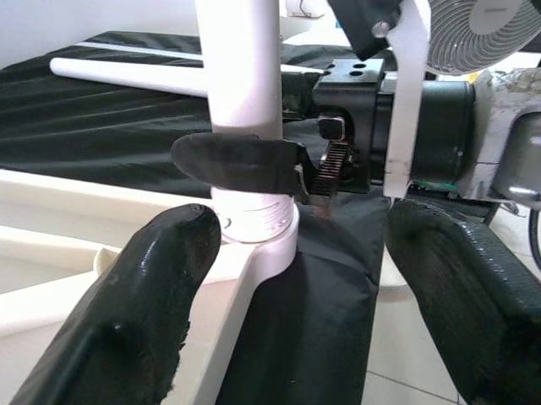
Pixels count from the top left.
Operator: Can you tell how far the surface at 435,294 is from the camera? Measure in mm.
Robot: The depth is 75 mm.
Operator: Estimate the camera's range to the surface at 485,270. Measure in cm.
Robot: Maybe 6.3 cm.
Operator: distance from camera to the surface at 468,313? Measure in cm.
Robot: Estimated at 6.5 cm.
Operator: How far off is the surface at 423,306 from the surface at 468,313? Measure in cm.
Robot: Approximately 1.7 cm.
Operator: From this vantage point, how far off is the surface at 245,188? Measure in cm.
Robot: About 14.4 cm from the camera.
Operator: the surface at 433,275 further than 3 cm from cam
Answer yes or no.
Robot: Yes
